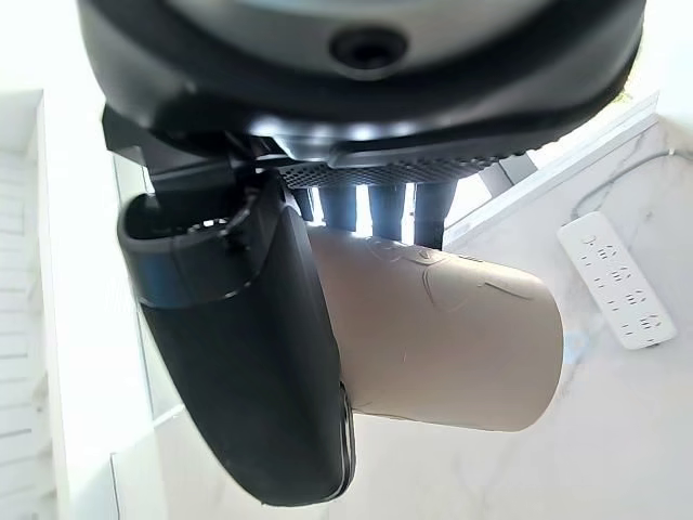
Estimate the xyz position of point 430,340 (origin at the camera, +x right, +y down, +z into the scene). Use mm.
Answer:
(28, 23, 106)

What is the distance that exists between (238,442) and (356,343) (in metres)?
0.044

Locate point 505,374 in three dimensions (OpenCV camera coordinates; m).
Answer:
(0.054, 0.035, 0.110)

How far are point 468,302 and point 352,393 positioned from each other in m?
0.050

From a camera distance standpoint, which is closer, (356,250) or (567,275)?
(356,250)

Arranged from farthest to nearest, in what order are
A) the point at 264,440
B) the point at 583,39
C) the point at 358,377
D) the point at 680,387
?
1. the point at 680,387
2. the point at 358,377
3. the point at 264,440
4. the point at 583,39

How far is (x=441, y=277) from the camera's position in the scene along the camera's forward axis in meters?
0.114

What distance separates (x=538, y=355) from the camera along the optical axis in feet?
0.371

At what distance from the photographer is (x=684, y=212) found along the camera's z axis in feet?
1.515

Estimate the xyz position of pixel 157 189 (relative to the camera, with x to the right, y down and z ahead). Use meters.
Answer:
(-0.031, -0.014, 0.055)

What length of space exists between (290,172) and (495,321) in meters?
0.084

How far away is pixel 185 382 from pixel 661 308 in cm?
62.6

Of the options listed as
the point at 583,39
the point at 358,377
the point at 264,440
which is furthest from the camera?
the point at 358,377

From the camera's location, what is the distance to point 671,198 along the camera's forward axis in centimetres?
47.2

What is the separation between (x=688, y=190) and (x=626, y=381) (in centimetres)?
29.3

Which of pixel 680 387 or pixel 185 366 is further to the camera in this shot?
pixel 680 387

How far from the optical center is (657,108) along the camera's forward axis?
49.0cm

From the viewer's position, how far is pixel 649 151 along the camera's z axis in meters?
0.494

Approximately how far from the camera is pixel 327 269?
0.357ft

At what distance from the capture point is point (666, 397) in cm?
46.1

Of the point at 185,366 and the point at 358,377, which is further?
the point at 358,377

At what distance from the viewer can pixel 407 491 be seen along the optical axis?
26.55 inches

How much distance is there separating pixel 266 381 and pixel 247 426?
1.2cm
